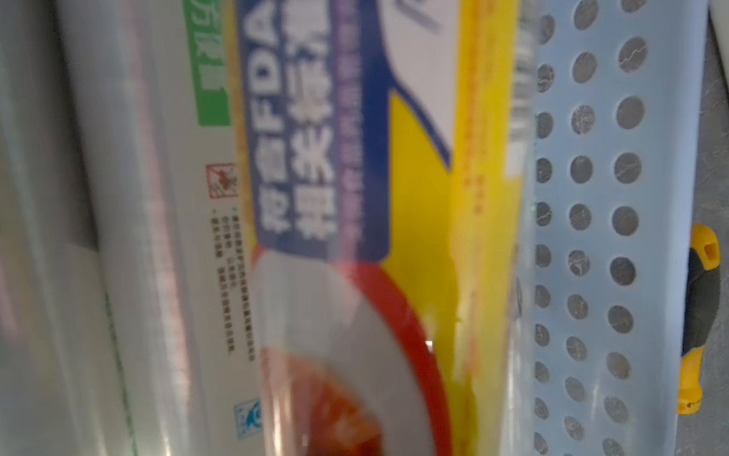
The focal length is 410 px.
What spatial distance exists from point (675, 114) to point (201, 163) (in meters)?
0.13

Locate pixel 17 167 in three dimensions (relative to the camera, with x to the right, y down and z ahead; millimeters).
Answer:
(-68, -11, 83)

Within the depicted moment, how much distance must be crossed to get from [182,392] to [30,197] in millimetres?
51

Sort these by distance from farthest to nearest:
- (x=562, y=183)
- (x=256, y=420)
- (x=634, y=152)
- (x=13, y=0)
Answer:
(x=562, y=183), (x=634, y=152), (x=256, y=420), (x=13, y=0)

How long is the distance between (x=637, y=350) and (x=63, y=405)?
0.531 ft

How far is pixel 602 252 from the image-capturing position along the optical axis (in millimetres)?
138

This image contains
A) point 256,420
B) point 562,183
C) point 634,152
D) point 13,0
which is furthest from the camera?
point 562,183

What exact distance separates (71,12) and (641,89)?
0.15 meters

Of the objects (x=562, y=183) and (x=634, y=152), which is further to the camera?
(x=562, y=183)

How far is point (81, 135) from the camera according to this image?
0.09m

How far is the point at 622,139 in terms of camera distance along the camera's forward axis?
13.0cm

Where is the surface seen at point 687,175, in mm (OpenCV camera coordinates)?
(91, -14, 114)

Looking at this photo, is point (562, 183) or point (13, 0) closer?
point (13, 0)

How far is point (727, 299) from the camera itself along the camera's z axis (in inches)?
11.20

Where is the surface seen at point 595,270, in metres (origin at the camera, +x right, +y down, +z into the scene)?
(0.081, 0.014, 0.140)

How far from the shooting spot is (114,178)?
0.302 feet

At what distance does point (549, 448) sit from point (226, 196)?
16.0 centimetres

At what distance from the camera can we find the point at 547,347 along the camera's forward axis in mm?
161

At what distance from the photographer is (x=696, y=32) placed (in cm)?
11.1

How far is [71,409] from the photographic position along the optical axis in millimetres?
90

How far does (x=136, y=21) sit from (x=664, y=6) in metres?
0.14

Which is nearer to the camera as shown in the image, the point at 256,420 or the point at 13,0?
the point at 13,0

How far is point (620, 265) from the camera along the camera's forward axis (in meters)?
0.13
